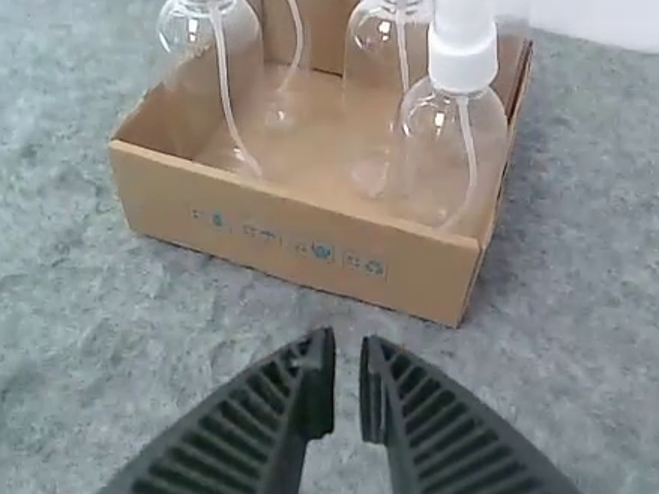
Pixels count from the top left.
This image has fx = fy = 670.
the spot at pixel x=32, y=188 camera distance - 34 centimeters
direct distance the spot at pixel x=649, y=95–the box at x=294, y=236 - 25 centimeters
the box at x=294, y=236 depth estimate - 28 centimeters
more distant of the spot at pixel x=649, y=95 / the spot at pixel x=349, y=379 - the spot at pixel x=649, y=95
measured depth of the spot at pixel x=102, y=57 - 42 centimeters
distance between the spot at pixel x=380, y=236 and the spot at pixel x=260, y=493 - 17 centimeters
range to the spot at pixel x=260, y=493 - 9 centimeters
